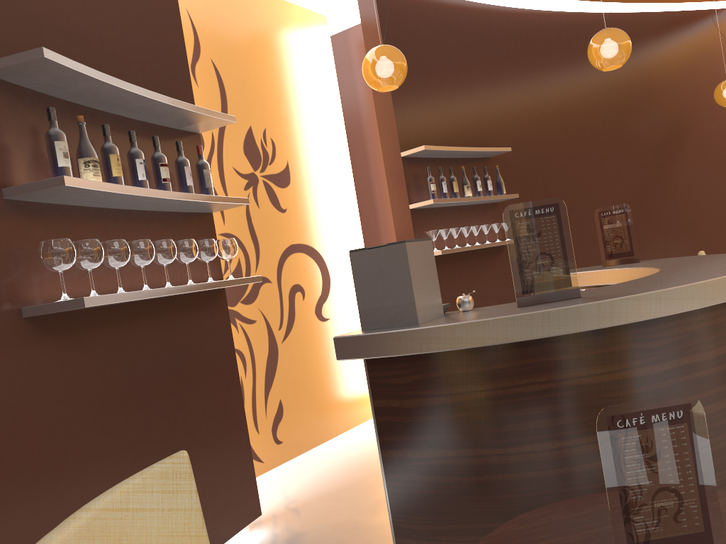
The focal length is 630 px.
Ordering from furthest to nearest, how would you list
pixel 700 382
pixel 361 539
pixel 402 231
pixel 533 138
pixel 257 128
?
pixel 533 138 > pixel 402 231 > pixel 257 128 > pixel 361 539 > pixel 700 382

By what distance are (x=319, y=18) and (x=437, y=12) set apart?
3.61 feet

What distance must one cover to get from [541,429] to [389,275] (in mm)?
820

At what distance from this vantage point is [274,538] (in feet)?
11.1

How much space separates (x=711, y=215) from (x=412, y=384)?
6491 millimetres

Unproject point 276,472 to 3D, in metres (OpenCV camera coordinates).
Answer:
(-0.63, 1.46, 4.58)

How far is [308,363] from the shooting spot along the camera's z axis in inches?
202

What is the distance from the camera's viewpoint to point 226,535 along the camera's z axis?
3.19 meters

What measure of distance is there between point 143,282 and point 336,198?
3.03 meters

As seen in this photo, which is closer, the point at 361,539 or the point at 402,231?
the point at 361,539

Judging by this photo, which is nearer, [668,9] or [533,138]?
[533,138]

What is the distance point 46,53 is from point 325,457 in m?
3.45

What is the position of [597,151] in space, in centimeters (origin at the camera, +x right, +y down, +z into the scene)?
(259, -133, 695)

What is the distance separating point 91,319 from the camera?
255cm

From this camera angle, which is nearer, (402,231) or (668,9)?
(402,231)

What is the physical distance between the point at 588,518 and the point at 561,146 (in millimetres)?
5789

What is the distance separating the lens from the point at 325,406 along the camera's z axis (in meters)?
5.24

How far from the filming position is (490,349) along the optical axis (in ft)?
7.73

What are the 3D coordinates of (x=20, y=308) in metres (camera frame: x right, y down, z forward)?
(-1.19, 0.13, 2.19)

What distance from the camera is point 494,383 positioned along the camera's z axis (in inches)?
92.8

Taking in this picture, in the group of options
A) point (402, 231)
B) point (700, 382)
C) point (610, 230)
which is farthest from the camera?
point (402, 231)

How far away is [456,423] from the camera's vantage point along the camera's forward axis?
2.40 meters

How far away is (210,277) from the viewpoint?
3187 mm
